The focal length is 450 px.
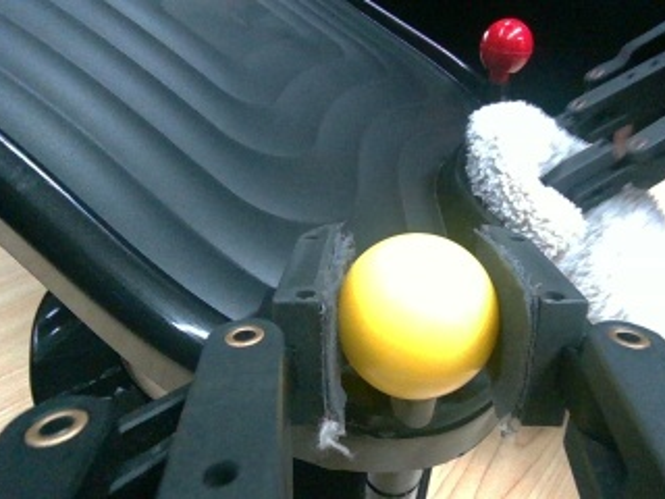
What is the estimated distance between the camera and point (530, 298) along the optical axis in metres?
0.071

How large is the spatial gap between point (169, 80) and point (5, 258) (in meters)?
0.224

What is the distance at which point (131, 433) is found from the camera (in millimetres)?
64

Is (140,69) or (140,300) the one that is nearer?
(140,300)

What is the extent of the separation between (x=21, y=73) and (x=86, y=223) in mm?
58

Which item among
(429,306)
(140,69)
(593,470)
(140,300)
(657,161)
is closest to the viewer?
(593,470)

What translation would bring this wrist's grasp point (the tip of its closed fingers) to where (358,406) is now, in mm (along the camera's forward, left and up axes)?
(-13, 13, -27)

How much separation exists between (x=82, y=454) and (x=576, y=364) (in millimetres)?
67

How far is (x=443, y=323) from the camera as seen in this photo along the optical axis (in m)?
0.078

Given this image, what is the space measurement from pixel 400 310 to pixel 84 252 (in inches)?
3.47

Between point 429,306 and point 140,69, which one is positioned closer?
point 429,306

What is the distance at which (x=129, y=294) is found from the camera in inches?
4.53

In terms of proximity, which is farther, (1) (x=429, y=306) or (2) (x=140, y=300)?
(2) (x=140, y=300)

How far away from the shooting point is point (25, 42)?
157 millimetres

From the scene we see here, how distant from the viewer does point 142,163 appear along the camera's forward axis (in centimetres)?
14.1

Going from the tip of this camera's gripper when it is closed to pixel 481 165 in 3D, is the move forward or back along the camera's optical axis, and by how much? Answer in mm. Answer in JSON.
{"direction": "forward", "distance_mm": 59}

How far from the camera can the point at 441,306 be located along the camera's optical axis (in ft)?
0.259

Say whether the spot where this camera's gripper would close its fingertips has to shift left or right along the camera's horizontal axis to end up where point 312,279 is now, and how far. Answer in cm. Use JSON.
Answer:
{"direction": "left", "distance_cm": 2.2}

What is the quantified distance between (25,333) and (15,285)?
0.050m

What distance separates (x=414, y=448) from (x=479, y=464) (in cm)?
10.8

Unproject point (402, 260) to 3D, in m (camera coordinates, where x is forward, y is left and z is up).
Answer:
(0.085, -0.013, -0.002)

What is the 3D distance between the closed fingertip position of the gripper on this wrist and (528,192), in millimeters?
79

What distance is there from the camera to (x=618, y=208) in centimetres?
17.0

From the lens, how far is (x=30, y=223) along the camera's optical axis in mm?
123

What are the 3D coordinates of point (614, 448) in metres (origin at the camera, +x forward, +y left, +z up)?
(0.058, -0.038, -0.027)

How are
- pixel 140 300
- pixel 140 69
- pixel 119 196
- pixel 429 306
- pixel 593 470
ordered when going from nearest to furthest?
1. pixel 593 470
2. pixel 429 306
3. pixel 140 300
4. pixel 119 196
5. pixel 140 69

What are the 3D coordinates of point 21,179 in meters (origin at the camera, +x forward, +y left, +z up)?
(0.126, 0.082, 0.019)
